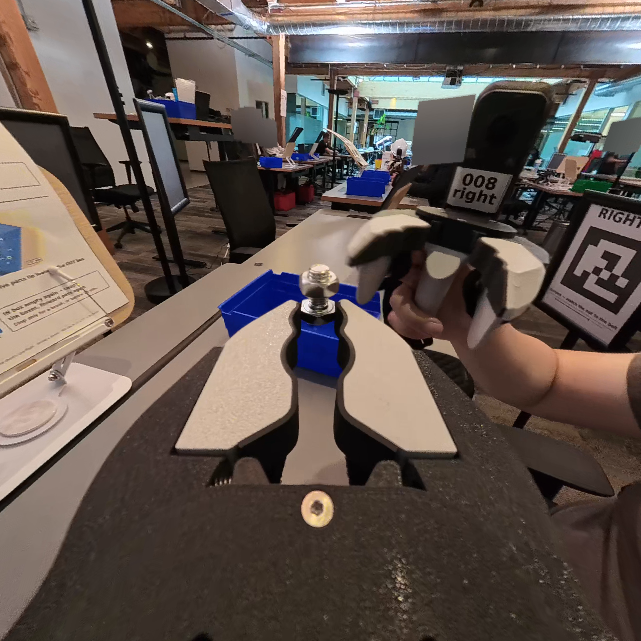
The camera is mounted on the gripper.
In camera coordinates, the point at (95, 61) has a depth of 3.839 meters.
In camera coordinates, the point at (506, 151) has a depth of 0.188 meters.
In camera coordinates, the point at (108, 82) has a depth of 1.417 meters.
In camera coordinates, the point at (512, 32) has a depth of 4.142 meters.
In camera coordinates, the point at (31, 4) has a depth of 3.128 meters.
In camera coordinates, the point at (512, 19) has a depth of 3.778 meters.
